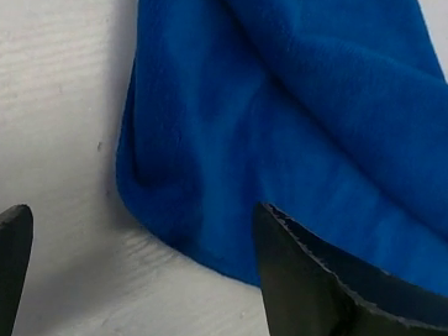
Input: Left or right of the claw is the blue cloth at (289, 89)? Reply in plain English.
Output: To line up with the blue cloth, the gripper must shift right.
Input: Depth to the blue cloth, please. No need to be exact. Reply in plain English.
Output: From where the picture was taken, the blue cloth is about 21 centimeters away.
